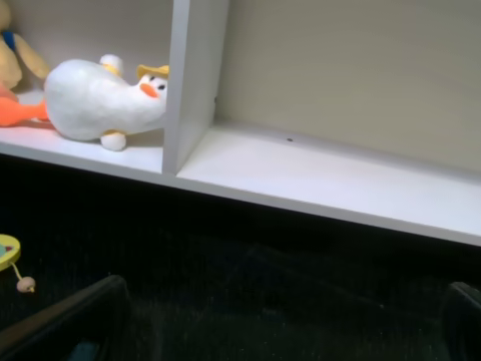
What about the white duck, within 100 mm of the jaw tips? No
